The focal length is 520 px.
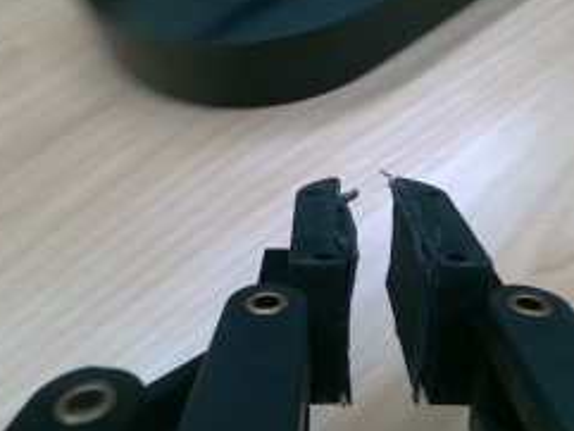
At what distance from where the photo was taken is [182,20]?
0.225m

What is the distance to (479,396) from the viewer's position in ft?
0.252

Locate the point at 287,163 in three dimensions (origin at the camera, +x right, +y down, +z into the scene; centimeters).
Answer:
(0.0, -1.8, 17.9)

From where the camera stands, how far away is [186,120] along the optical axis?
0.646 feet

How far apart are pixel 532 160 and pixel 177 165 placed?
12.1cm

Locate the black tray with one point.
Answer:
(227, 75)

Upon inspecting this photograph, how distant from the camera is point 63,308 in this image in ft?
0.529

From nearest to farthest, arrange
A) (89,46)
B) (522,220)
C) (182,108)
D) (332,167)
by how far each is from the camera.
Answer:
(522,220)
(332,167)
(182,108)
(89,46)

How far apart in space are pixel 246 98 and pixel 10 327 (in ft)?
0.349

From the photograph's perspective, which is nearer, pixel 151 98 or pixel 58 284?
pixel 58 284

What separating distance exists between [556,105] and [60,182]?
17.8 centimetres

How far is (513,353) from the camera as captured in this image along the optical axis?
6.3 centimetres

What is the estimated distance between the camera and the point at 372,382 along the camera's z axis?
13.5 cm

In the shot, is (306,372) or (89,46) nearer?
(306,372)

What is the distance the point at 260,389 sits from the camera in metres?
0.058

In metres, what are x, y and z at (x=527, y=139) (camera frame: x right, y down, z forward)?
(0.081, -0.026, 0.168)

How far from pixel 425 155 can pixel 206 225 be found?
7.6cm

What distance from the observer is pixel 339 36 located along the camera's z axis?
17.8 centimetres
